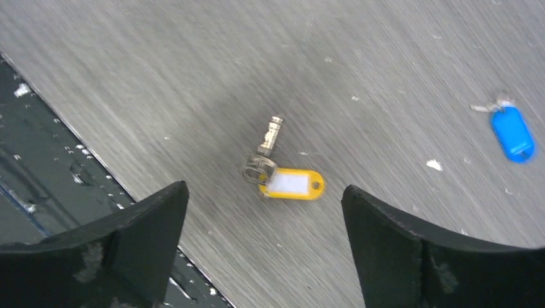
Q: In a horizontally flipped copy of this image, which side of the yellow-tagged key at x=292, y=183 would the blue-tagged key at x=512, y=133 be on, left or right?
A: Left
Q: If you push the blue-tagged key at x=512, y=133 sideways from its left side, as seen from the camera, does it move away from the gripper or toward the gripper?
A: Away from the gripper
